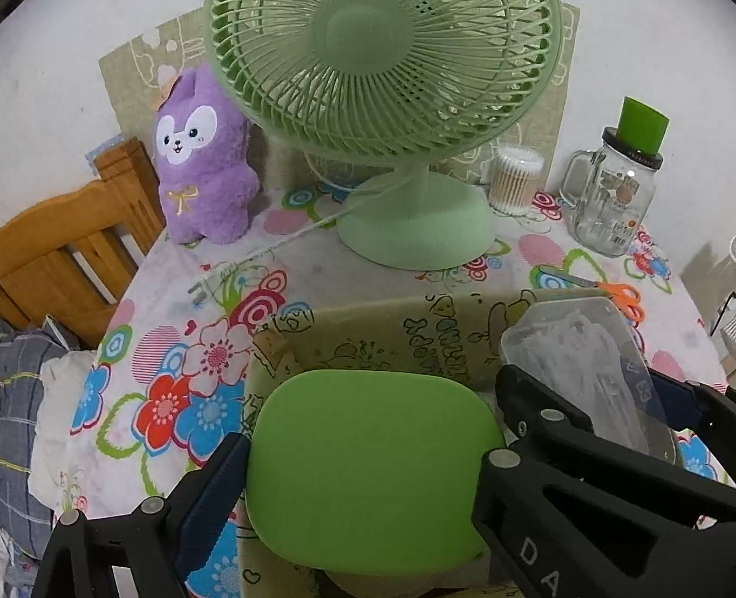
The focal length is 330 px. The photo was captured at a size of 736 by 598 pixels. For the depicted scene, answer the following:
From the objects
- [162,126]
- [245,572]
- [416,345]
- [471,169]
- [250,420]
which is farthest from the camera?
[471,169]

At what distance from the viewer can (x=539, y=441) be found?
72mm

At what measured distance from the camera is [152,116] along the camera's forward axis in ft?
1.08

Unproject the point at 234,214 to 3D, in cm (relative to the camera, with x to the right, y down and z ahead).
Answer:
(-15.0, -10.0, 35.0)

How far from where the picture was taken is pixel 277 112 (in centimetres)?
19.6

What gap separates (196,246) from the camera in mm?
373

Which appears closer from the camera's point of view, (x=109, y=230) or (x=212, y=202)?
(x=212, y=202)

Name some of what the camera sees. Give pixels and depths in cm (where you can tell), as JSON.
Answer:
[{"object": "flat green rounded-square case", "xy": [373, 470], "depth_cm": 9.6}, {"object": "purple plush toy", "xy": [206, 174], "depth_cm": 31.0}, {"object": "clear box", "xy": [589, 357]}, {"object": "yellow-green cartoon-print storage box", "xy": [373, 319], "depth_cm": 15.5}, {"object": "wooden chair", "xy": [55, 265]}]

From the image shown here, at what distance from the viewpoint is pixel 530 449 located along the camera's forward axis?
2.85 inches

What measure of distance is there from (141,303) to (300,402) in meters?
0.32

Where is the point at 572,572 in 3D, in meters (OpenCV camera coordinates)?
(0.033, 0.042, 0.032)

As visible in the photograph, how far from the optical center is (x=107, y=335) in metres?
0.29

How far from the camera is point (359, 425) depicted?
10.5cm

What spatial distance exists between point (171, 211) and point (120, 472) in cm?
28.4

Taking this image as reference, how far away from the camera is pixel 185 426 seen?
218 millimetres

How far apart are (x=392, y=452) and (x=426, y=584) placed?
9.0cm

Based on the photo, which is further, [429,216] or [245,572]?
[429,216]

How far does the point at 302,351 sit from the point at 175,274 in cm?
26.3
